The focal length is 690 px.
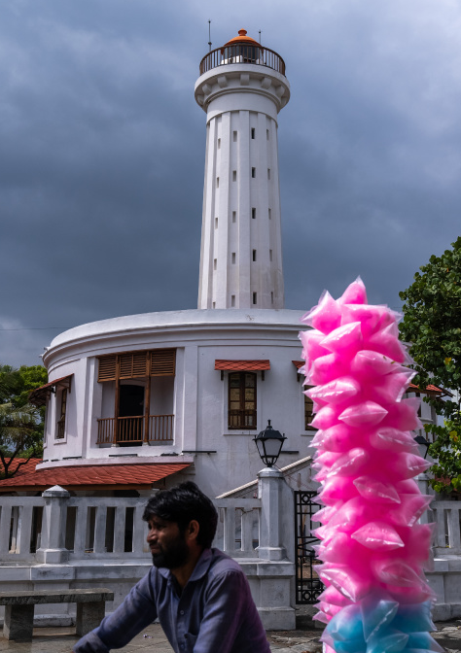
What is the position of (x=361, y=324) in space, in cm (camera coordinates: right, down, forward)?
(48, -1, 253)

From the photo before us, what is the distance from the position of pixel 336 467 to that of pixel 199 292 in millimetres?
25806

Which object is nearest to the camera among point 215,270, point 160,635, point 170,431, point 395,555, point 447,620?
point 395,555

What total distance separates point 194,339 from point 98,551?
1070 cm

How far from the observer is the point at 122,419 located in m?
20.3

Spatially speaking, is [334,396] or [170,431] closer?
[334,396]

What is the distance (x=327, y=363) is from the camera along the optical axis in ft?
8.38

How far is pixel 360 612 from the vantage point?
2.36 meters

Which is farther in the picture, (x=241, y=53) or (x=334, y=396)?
(x=241, y=53)

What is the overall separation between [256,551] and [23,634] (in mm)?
3378

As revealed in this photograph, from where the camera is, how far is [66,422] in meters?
21.6

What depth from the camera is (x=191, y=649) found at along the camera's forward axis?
2.73m

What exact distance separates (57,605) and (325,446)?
7.73 meters

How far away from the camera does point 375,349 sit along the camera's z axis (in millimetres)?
2528

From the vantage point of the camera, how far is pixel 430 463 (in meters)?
2.62

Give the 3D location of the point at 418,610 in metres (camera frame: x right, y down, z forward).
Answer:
(0.65, 0.98, 2.37)

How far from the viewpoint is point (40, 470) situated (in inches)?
850

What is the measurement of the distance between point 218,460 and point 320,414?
16.7m

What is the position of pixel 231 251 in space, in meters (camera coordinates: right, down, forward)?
(0.06, -2.97, 27.18)

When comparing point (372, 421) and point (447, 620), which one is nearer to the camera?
point (372, 421)

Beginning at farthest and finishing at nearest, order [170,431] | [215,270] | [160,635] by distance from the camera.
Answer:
[215,270]
[170,431]
[160,635]

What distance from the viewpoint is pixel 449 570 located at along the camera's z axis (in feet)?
33.4

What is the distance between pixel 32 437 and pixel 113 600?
26.4m
